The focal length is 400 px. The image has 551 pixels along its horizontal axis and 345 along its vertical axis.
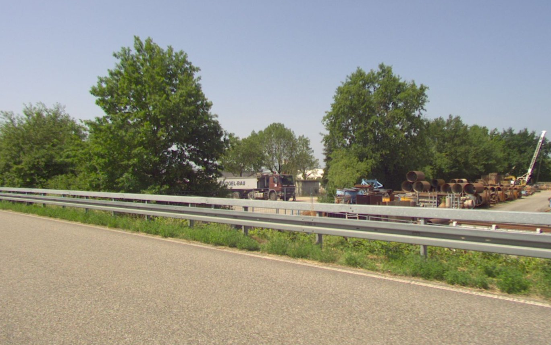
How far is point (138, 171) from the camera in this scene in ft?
59.1

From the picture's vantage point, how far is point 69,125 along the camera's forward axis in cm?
2589

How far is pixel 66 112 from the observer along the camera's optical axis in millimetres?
29607

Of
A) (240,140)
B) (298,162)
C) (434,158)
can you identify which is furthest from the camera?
(298,162)

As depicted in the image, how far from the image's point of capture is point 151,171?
758 inches

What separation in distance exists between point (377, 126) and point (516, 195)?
28446 millimetres

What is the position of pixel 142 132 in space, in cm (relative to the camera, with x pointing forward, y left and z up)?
(1680, 558, 165)

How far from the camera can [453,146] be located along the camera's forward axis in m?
63.8

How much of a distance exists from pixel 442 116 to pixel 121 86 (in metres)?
61.1

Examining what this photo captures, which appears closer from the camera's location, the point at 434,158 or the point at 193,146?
the point at 193,146

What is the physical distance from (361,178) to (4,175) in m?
30.2

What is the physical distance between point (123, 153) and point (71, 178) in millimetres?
9081

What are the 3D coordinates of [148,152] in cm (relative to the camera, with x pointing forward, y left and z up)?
(1746, 552, 85)

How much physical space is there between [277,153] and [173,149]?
1695 inches

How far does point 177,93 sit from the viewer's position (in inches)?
658

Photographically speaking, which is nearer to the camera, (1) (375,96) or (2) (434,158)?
(1) (375,96)

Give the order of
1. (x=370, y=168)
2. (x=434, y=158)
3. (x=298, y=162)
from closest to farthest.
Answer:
(x=370, y=168) < (x=434, y=158) < (x=298, y=162)

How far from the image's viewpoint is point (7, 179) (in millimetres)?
24382

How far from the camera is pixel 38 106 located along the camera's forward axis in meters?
27.1

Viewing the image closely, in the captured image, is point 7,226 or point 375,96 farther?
point 375,96

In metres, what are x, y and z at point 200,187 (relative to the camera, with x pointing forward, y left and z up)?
(20.76, 3.85, -0.77)

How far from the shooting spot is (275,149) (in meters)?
66.2

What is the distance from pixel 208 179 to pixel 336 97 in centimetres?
2867
